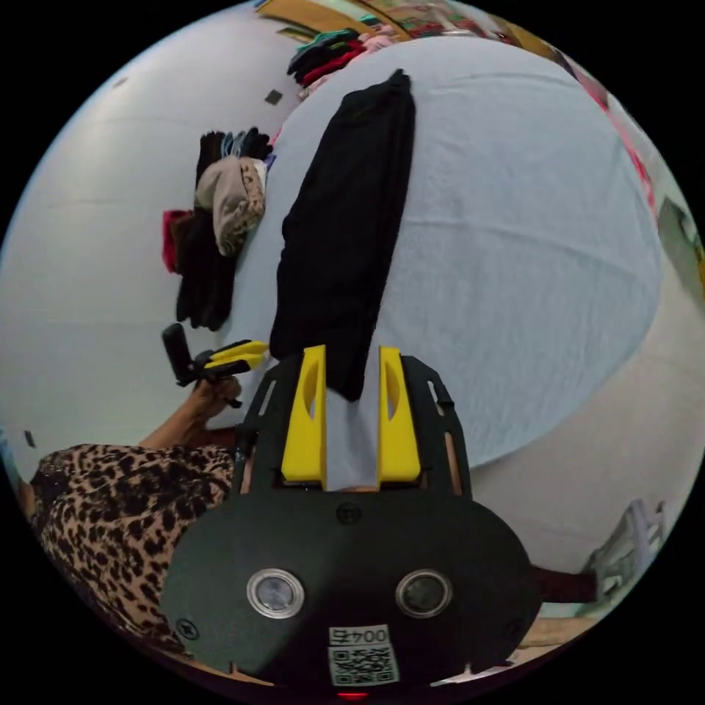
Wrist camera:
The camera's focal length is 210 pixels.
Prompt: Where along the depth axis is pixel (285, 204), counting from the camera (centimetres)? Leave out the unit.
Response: 43.7

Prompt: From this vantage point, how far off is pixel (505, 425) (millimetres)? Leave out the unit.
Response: 151

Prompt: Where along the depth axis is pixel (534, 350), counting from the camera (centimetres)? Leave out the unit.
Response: 13.5

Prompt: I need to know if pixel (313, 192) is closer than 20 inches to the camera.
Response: Yes.

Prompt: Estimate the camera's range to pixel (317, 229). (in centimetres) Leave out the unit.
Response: 29.6

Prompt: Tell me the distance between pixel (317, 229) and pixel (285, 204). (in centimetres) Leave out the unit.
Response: 27.2

